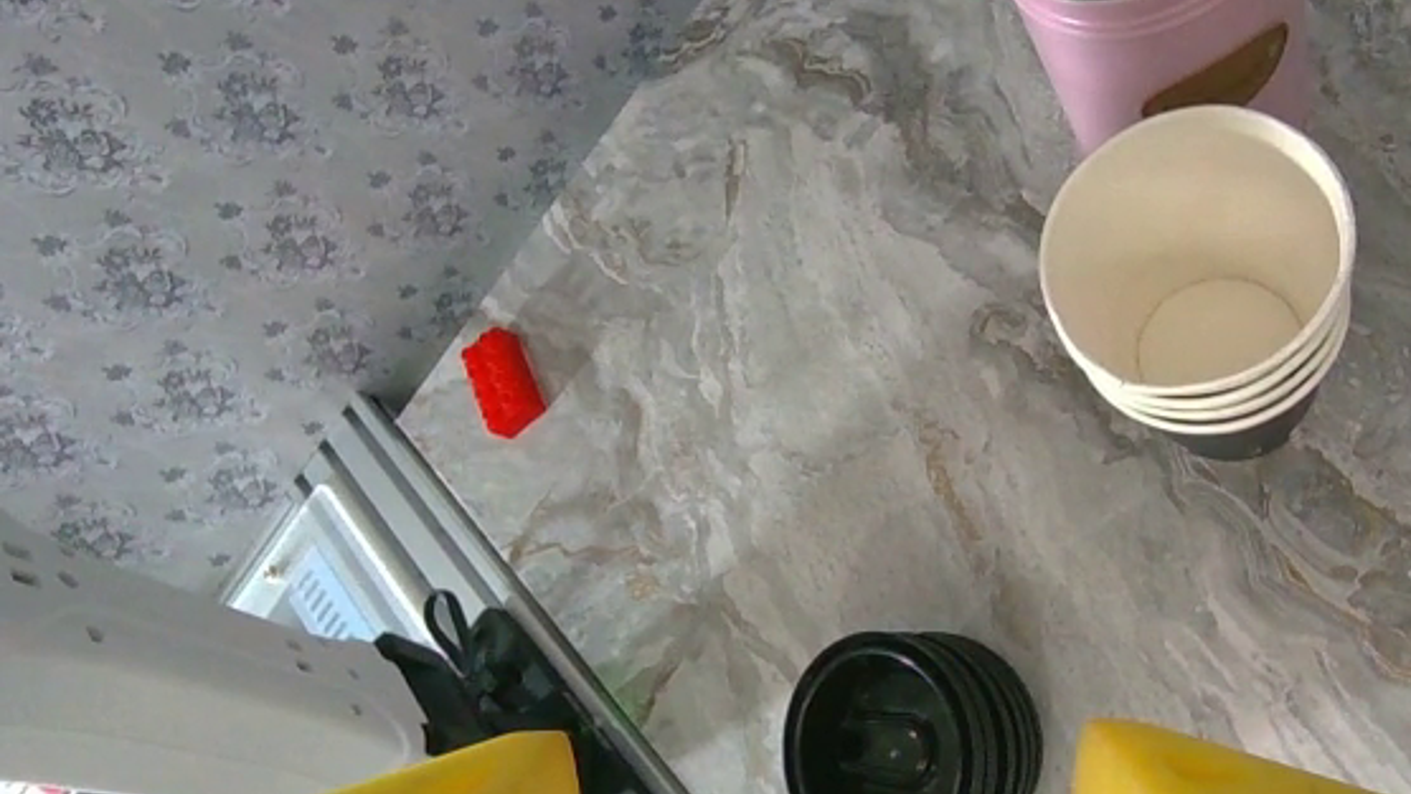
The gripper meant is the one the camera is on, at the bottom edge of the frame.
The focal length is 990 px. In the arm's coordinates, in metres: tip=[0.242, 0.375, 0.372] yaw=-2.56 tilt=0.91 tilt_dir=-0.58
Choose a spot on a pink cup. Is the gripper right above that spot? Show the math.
Pink cup: pixel (1214, 36)
Spot straight below the gripper: (1233, 773)
Error right in the picture ~ 0.044 m
Error up in the picture ~ 0.240 m
Picture right, in the arm's axes = (cos(yaw), sin(yaw)) = (cos(-2.56), sin(-2.56)) = (-0.836, -0.549)
Picture up, in the arm's axes = (-sin(yaw), cos(yaw)) = (0.549, -0.836)
Move = error right * picture right + error up * picture up = 0.044 * (-0.836, -0.549) + 0.240 * (0.549, -0.836) = (0.095, -0.225) m
Goal = tip + move = (0.242, 0.375) + (0.095, -0.225) = (0.337, 0.150) m
Length of the move = sqrt(0.095**2 + (-0.225)**2) = 0.244 m
Lined up (within 0.02 m)? 0.244 >= 0.02, so no
